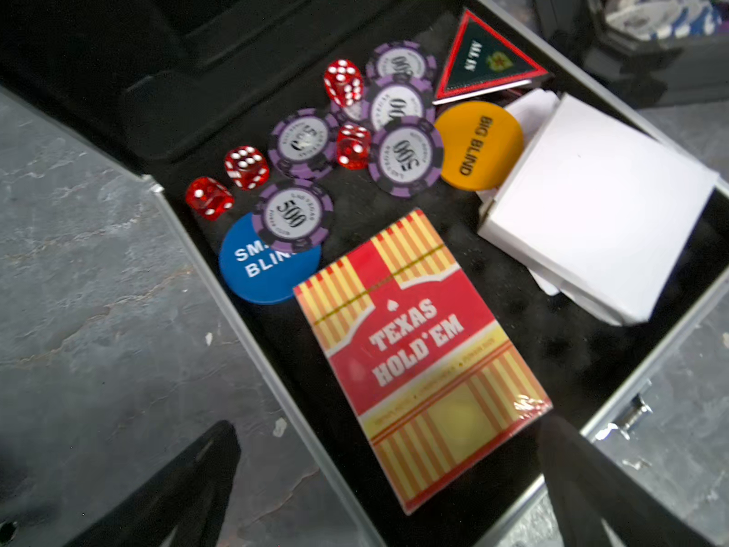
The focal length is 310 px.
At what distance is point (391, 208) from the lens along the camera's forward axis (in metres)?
0.16

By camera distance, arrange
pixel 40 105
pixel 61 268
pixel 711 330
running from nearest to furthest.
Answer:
pixel 40 105, pixel 711 330, pixel 61 268

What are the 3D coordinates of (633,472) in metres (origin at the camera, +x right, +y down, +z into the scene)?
(0.121, 0.084, 0.130)

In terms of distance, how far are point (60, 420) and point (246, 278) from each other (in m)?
0.13

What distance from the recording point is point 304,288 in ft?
0.43

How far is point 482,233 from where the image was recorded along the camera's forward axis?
0.14 m

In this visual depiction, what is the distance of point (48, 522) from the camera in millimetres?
163

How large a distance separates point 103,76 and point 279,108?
72mm

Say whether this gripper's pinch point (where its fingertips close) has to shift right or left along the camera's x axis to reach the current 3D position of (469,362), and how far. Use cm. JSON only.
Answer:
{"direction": "right", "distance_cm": 3.3}

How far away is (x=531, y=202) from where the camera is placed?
0.407 ft

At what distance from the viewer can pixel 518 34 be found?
0.528 feet

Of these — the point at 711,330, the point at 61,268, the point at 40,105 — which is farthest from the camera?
the point at 61,268

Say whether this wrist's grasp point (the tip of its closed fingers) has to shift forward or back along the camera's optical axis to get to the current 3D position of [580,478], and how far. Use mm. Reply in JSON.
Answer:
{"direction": "back", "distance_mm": 24}

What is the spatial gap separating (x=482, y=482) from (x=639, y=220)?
0.12 metres

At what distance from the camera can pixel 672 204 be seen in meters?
0.12

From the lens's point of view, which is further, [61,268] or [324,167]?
[61,268]

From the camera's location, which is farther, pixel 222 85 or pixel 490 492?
pixel 222 85

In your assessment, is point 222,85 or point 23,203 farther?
point 23,203

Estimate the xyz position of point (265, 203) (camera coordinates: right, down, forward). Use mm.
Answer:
(-49, -33, 158)

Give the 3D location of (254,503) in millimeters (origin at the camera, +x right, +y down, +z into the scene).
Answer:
(-51, 102, 151)

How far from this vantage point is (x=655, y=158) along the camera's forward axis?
4.72 inches

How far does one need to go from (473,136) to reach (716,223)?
117 mm

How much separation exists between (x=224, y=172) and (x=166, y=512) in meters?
0.15

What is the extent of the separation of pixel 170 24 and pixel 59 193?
14.2 cm

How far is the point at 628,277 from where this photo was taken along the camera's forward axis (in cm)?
11.3

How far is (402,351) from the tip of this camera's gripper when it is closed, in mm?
32

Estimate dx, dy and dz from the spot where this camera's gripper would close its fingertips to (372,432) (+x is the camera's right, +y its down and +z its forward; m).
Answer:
(-0.004, 0.007, 0.019)
